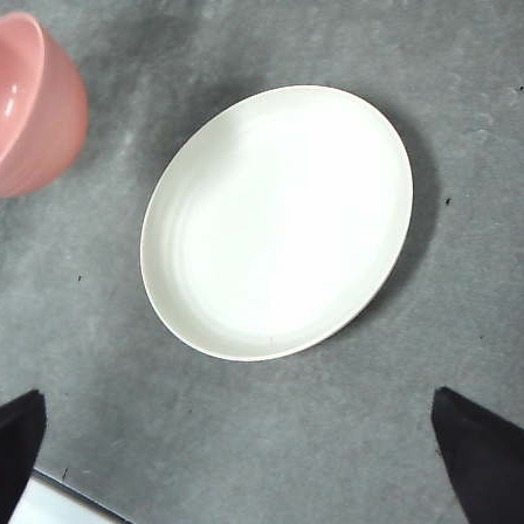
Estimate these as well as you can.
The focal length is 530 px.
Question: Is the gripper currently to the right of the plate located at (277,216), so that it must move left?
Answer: Nope.

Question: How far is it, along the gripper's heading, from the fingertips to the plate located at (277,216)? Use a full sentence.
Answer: Moving straight along its axis, the tool tip reaches the level of the plate located at (277,216) after 0.258 m.

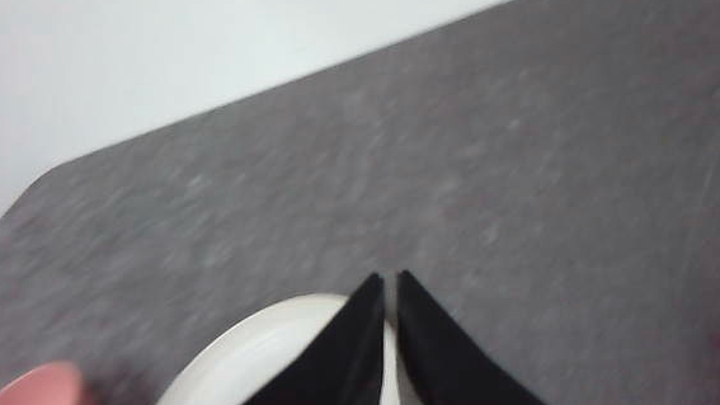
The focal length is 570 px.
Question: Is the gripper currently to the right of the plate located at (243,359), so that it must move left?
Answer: Yep.

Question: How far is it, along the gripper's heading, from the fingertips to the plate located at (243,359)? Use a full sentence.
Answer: Moving straight along its axis, the tool tip reaches the level of the plate located at (243,359) after 0.240 m.

